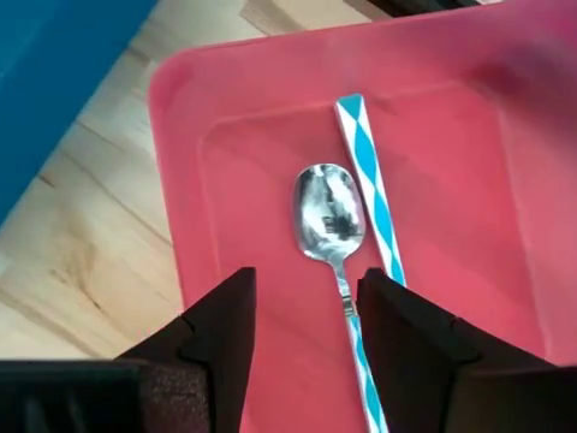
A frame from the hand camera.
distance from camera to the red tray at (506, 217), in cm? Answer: Maybe 21.5cm.
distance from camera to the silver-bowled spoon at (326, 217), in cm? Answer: Maybe 19.3cm.
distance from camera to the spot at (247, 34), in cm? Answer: Maybe 21.3cm.
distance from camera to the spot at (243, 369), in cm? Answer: Maybe 8.6cm.
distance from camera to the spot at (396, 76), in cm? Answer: Maybe 19.9cm.
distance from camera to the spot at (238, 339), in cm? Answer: Maybe 7.8cm.
